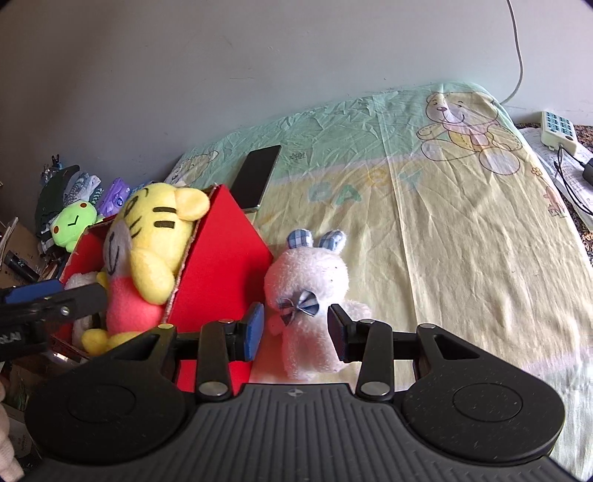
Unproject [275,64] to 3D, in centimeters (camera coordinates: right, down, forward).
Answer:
(-4.4, -36.9, 49.4)

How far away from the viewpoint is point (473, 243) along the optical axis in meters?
0.248

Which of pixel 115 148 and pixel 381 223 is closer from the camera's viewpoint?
pixel 381 223

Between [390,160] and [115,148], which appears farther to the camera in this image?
[115,148]

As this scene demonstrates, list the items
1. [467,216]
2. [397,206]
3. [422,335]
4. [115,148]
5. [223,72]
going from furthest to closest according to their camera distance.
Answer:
[115,148] > [223,72] > [397,206] > [467,216] > [422,335]

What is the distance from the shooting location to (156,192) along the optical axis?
0.199 m

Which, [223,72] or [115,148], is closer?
[223,72]

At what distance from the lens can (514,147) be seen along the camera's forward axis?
11.61 inches

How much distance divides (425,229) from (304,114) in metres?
0.405

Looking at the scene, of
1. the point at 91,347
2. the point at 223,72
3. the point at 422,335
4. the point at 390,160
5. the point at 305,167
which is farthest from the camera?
the point at 223,72

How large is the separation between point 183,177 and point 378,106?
0.443 m

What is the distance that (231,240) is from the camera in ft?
0.840

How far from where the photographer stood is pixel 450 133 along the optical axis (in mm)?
359

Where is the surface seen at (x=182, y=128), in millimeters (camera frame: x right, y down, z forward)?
(-300, -296, 641)

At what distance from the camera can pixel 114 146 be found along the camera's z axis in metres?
0.699

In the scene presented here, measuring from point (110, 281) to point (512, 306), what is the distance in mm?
361

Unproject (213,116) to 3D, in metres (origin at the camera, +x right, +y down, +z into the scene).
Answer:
(-0.206, -0.304, 0.610)

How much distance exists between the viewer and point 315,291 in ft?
0.744

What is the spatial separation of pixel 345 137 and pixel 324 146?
0.040m

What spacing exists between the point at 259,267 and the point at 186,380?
6.45 inches

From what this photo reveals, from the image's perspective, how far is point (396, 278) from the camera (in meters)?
0.263

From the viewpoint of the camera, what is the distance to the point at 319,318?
21.9 centimetres

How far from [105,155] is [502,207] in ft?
3.378
